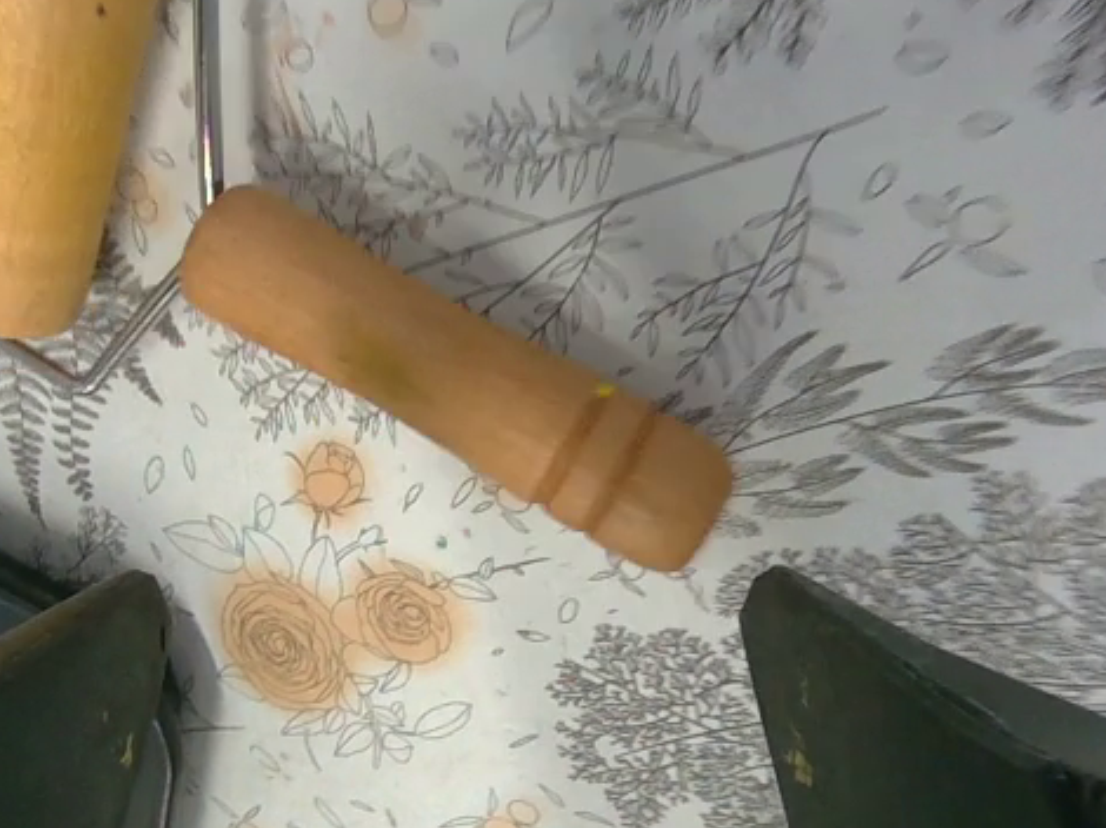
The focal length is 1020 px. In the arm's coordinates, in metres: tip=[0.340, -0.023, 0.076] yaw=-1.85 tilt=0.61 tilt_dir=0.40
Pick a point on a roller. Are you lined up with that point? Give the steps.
Roller: pixel (36, 102)
Spot straight below the gripper: (568, 459)
Offset right in the picture: about -0.112 m
Offset up in the picture: about 0.064 m
Picture right, in the arm's axes = (cos(yaw), sin(yaw)) = (cos(-1.85), sin(-1.85)) = (-0.276, -0.961)
Picture up, in the arm's axes = (-sin(yaw), cos(yaw)) = (0.961, -0.276)
Move = offset right * picture right + offset up * picture up = -0.112 * (-0.276, -0.961) + 0.064 * (0.961, -0.276) = (0.092, 0.090) m
Target = tip + move = (0.340, -0.023) + (0.092, 0.090) = (0.432, 0.067) m
Distance to move = sqrt(0.092^2 + 0.090^2) = 0.129 m
Lined up (within 0.02 m)? 0.129 >= 0.02, so no
